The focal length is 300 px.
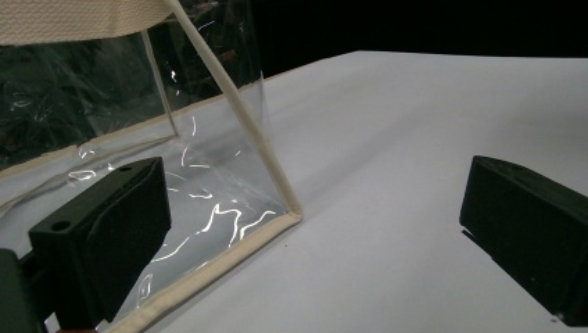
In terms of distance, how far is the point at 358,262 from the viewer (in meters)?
0.179

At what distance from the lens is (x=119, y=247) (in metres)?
0.069

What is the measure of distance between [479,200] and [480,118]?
29.7cm

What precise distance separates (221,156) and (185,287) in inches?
6.84

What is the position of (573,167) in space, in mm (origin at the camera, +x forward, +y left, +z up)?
(236, -220, 0)

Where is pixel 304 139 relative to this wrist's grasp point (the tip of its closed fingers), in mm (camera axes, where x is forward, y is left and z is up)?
(222, -2, 32)

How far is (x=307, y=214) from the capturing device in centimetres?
22.4

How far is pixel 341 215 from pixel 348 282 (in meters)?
0.057

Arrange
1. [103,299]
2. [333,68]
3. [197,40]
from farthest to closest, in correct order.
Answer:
1. [333,68]
2. [197,40]
3. [103,299]

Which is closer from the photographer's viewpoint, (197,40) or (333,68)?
(197,40)

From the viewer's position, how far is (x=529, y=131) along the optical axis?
29.5 centimetres

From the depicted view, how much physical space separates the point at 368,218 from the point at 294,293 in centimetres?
7.7

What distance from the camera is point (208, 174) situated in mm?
293

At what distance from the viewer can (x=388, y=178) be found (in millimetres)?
252

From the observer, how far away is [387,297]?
0.158 meters

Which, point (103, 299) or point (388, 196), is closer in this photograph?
point (103, 299)

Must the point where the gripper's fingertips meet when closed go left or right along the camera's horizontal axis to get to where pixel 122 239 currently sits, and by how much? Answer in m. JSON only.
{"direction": "left", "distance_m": 0.050}

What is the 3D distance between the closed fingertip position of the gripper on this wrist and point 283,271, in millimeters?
93

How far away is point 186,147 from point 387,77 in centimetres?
35.1

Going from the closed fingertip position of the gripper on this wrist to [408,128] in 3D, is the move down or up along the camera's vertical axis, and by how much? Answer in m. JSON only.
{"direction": "up", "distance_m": 0.044}

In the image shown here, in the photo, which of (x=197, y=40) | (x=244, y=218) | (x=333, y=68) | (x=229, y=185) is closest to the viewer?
(x=197, y=40)

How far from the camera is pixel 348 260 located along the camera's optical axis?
182mm

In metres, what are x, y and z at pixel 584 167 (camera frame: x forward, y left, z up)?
(0.234, -0.227, 0.000)

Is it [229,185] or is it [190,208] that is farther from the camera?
[229,185]

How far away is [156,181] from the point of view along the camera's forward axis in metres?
0.083

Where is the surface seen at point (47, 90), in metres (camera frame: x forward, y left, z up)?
(0.338, 0.279, 0.086)

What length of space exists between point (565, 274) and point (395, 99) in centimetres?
37.7
